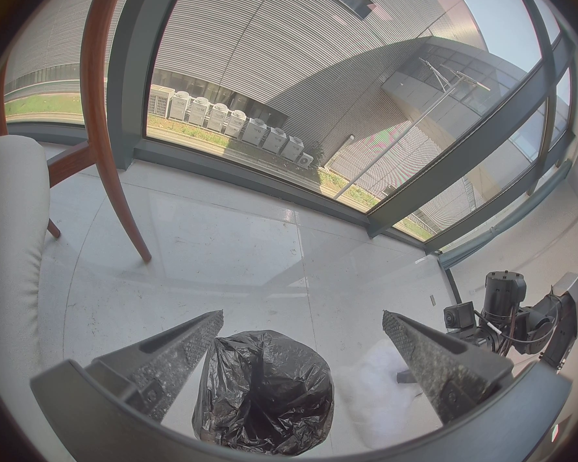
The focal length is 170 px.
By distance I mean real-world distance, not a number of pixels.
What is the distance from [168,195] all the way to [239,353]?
54.2cm

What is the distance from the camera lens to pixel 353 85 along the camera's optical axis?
461 millimetres

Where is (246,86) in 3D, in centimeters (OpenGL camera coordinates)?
(-14.7, 47.9, -44.8)

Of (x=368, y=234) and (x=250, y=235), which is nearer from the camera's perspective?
(x=250, y=235)

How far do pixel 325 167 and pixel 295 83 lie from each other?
1.330ft

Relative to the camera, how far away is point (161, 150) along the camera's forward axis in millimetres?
507

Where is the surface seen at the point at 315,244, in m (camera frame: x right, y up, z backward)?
(0.123, -0.065, -0.784)

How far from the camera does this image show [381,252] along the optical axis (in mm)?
1130

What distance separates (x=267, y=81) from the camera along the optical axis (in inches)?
17.48

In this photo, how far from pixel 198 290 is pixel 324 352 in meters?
0.490

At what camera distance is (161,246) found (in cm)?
42.7

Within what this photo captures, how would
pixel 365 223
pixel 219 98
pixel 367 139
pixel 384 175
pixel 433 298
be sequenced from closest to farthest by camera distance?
pixel 219 98 < pixel 367 139 < pixel 384 175 < pixel 365 223 < pixel 433 298

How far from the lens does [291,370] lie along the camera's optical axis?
22.7 cm

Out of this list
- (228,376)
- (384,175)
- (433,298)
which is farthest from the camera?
(433,298)

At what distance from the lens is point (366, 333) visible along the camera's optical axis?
0.678 metres

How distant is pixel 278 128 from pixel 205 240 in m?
0.487

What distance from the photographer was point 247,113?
0.528 m

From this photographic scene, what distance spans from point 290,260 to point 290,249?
46mm

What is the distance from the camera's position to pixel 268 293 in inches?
21.52

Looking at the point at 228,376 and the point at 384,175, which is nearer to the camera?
the point at 228,376

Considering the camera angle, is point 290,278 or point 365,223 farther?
point 365,223

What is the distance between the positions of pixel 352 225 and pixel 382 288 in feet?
1.455

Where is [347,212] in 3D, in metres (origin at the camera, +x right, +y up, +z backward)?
(0.357, 0.113, -0.994)
